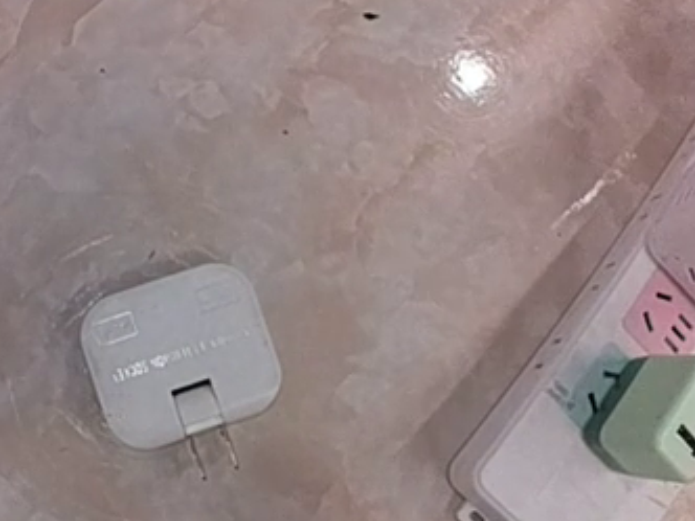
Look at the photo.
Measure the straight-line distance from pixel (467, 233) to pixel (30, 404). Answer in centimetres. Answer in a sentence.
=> From pixel (467, 233) to pixel (30, 404) it is 18.6 centimetres.
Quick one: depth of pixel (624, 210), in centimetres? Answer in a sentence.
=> The range from the camera to pixel (624, 210) is 32.1 centimetres.
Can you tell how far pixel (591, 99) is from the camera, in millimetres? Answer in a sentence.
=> Seen from the camera, pixel (591, 99) lies at a depth of 331 millimetres.
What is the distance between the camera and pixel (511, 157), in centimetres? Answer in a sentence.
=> From the viewpoint of this photo, pixel (511, 157) is 31.5 centimetres away.
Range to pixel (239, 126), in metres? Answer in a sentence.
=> The distance from the camera to pixel (239, 126) is 0.294 metres.
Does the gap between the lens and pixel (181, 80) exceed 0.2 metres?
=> Yep
